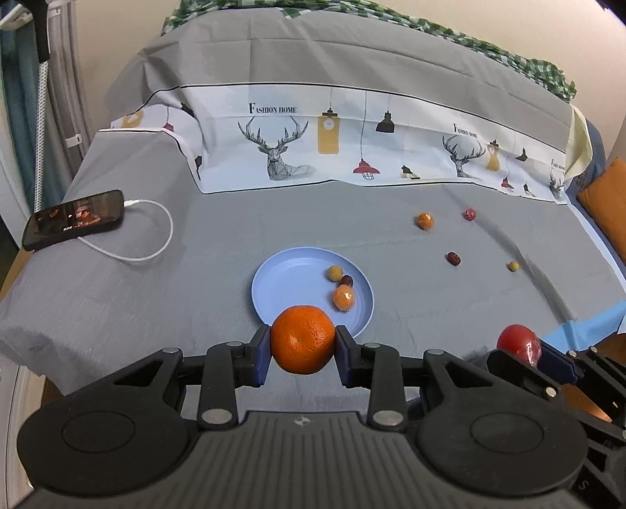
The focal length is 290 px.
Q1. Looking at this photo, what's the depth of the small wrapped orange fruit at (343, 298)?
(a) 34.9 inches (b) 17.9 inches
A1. b

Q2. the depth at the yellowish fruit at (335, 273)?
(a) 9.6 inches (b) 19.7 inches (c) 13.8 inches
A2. b

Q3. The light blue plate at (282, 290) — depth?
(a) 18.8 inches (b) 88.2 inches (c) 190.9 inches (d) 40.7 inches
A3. a

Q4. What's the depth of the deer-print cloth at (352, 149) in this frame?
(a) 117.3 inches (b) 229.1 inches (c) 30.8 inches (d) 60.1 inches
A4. c

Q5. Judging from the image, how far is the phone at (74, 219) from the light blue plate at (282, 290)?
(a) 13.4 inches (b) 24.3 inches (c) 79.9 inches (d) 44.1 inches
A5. a

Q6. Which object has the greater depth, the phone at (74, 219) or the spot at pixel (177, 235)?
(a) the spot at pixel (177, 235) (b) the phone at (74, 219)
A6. a

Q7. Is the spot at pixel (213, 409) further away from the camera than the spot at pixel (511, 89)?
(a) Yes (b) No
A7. b

